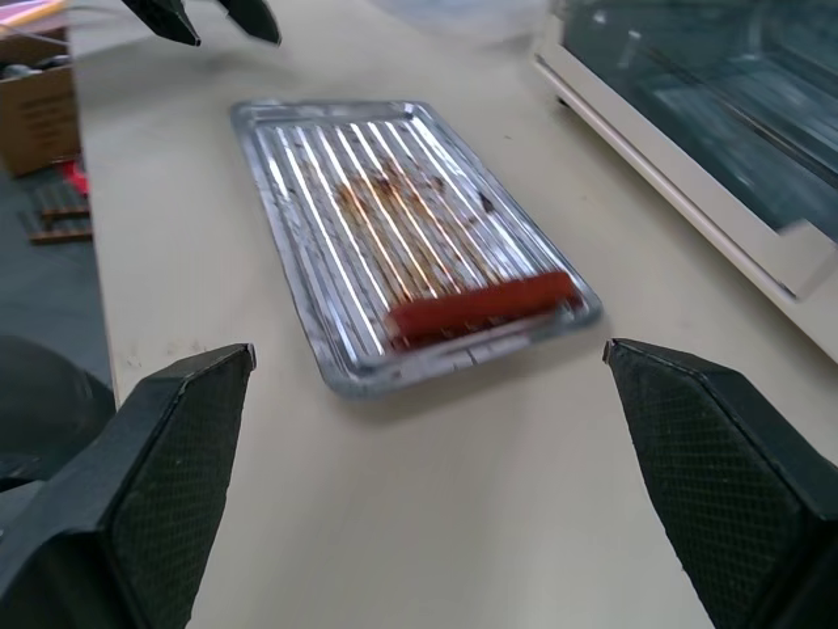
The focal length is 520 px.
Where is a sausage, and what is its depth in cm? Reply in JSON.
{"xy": [420, 321], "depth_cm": 22.5}
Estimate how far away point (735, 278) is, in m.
0.31
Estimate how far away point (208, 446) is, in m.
0.08
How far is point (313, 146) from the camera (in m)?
0.34
